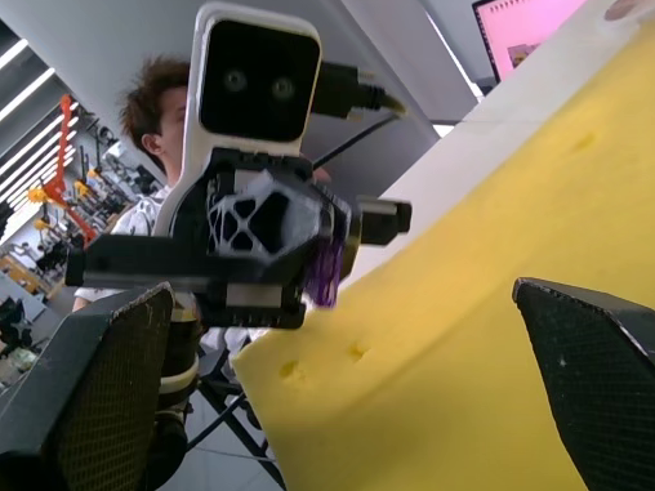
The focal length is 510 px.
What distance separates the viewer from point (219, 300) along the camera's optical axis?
15.6 centimetres

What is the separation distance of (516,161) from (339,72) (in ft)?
1.062

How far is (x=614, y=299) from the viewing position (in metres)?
0.084

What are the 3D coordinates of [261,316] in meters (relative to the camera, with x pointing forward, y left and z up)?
(0.160, 0.021, -0.022)

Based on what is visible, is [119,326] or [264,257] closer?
[119,326]

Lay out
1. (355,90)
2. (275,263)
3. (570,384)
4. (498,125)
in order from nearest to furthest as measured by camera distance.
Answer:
(570,384) < (275,263) < (355,90) < (498,125)

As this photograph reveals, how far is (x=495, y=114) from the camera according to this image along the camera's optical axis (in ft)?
2.161

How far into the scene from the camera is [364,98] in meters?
0.204

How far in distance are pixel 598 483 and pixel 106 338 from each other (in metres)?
0.077

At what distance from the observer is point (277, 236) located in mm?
153

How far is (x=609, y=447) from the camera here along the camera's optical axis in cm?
7.6

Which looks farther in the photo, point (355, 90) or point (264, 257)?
point (355, 90)

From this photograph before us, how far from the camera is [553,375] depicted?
0.304 ft

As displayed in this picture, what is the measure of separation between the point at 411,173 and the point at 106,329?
2.124 feet

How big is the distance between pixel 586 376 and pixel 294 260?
0.272 ft

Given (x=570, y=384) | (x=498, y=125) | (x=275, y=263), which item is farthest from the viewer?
(x=498, y=125)

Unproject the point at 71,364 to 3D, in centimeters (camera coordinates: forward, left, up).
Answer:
(6.3, 3.3, -1.5)

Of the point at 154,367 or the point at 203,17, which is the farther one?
the point at 203,17

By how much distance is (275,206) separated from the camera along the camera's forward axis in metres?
0.156

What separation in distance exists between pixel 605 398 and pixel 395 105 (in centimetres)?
16.7

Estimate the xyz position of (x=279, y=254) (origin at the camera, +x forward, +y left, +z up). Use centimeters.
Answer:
(14.7, 1.4, -0.3)

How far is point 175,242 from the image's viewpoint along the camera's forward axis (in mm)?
153

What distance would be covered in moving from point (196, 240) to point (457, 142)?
573mm
